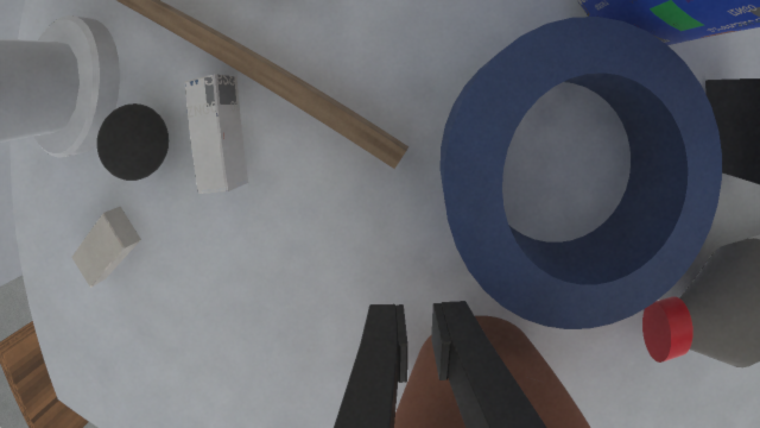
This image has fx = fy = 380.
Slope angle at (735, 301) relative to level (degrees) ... 52°
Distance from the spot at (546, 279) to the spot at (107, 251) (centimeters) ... 23.4 centimetres
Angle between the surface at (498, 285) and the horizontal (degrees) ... 0°
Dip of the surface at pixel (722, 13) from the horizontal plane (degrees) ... 90°
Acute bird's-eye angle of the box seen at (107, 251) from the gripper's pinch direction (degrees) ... 33°
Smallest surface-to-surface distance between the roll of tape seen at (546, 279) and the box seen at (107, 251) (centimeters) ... 18.0 centimetres
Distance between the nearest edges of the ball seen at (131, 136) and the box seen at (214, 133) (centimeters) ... 2.0 centimetres
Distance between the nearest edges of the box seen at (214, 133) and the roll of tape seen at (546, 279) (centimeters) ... 9.4 centimetres
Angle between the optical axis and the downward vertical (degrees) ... 17°
